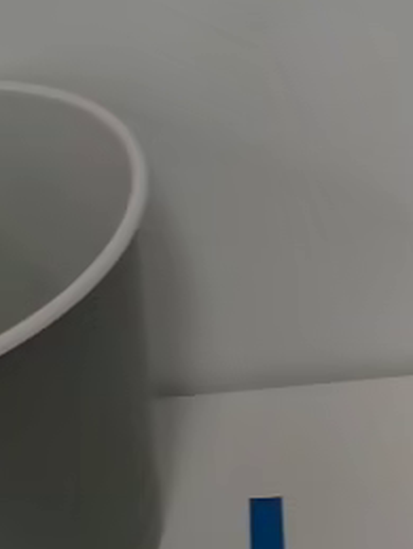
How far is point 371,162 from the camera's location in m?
0.440

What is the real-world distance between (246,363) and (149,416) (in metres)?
0.143

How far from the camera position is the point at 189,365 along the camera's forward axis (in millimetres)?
537

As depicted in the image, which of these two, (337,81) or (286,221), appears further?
(286,221)

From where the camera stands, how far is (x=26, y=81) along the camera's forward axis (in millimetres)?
407

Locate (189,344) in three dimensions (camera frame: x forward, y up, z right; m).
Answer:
(0.526, -0.044, -0.010)

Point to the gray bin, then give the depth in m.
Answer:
(39, 494), 0.324 m

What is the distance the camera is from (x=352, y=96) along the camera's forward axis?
0.415m

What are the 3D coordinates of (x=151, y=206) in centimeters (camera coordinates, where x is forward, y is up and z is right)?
(45.7, 3.7, -3.0)

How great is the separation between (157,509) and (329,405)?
0.440ft

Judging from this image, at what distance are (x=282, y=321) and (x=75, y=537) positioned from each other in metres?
0.204

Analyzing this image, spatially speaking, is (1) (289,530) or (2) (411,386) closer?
(1) (289,530)

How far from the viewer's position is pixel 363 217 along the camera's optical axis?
0.463 metres

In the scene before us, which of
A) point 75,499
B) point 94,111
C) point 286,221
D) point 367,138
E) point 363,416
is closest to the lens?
point 75,499

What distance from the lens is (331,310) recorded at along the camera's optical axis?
1.669ft

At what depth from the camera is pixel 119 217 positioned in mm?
347

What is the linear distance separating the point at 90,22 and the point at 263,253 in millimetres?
164

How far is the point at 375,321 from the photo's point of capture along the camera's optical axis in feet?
1.688
